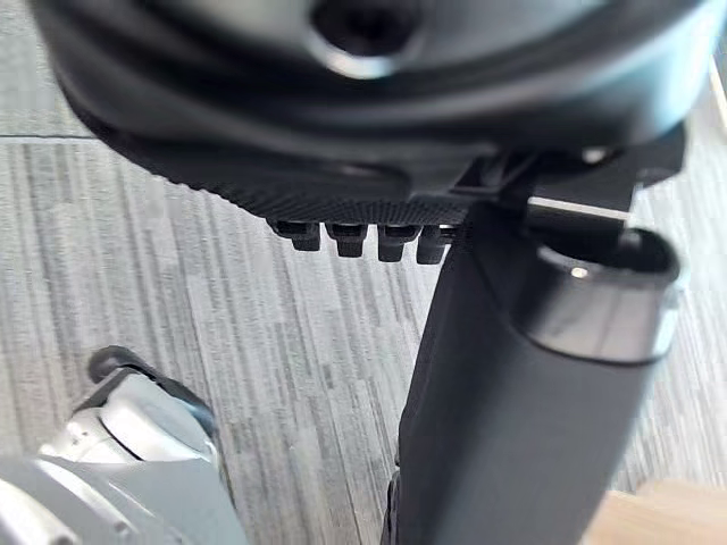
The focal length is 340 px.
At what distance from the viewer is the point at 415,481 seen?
2.49 inches

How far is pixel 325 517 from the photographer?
59.5 centimetres

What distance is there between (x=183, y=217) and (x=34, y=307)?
22.7 cm

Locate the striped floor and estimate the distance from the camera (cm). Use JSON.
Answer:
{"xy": [226, 341], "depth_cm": 56.2}

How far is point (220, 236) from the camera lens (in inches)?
22.69

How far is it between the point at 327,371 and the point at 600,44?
0.631 metres

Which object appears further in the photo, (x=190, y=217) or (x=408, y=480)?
(x=190, y=217)

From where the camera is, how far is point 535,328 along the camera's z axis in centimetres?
4.3

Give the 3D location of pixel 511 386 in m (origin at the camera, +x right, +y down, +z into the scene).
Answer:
(0.018, 0.013, 0.046)

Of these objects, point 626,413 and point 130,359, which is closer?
point 626,413

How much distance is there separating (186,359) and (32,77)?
455 mm

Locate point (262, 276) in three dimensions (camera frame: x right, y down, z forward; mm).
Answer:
(-203, -25, 600)

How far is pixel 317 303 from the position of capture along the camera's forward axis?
25.11 inches

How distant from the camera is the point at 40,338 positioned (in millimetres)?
449

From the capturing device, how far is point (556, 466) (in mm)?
47

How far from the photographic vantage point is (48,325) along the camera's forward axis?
455 millimetres

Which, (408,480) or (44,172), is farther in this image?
(44,172)

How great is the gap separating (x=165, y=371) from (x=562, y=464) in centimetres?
59.6
